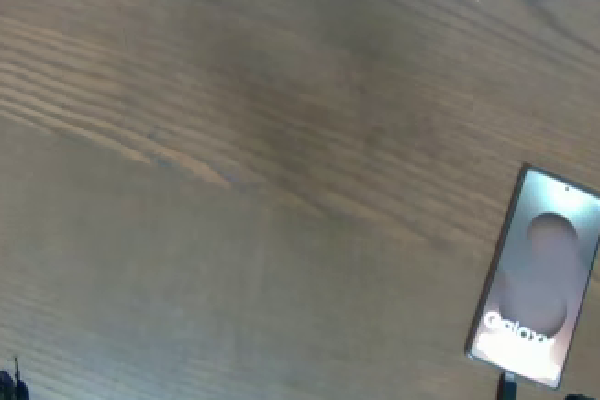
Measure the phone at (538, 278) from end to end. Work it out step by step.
True span ≈ 16.1 cm
Edge pixels: (510, 371), (569, 182)
Span in pixels = √((569 − 510)² + (371 − 182)²) = 198 px
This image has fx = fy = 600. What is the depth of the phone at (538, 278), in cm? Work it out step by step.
Distance from the camera = focal length × true span ÷ span in pixels = 600 × 16.1 ÷ 198 = 48.8 cm
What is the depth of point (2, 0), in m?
0.464
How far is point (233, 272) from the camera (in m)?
0.446
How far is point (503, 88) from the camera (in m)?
0.508
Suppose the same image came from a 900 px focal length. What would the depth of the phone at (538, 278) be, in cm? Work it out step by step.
Distance from the camera = focal length × true span ÷ span in pixels = 900 × 16.1 ÷ 198 = 73.2 cm
